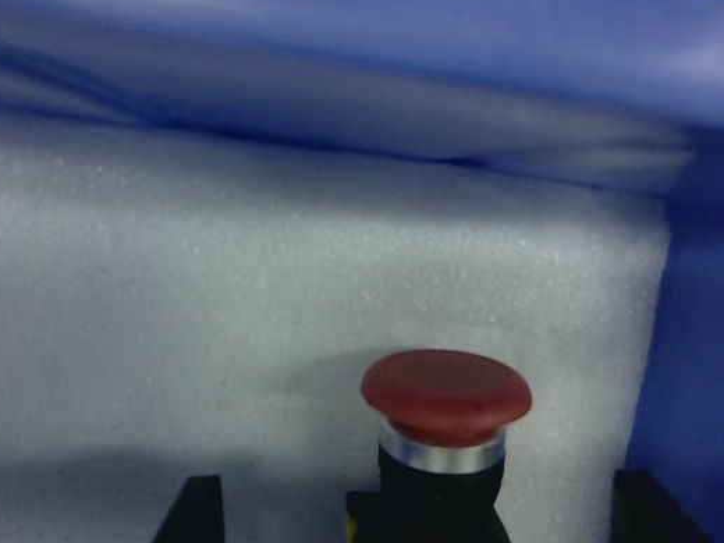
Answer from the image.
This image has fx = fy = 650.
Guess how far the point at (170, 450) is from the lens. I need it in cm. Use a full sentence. From the lens, the point at (170, 450) is about 16.6 cm away.
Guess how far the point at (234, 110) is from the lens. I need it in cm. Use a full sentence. From the lens, the point at (234, 110) is about 10.6 cm away.
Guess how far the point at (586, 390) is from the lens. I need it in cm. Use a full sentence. From the lens, the point at (586, 390) is about 17.7 cm away.
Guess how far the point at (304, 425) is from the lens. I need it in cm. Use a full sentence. From the lens, the point at (304, 425) is about 16.9 cm away.
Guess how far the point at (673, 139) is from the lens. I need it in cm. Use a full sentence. From the lens, the point at (673, 139) is about 7.3 cm away.
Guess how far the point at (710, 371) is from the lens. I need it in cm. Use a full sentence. From the lens, the point at (710, 371) is about 16.2 cm away.
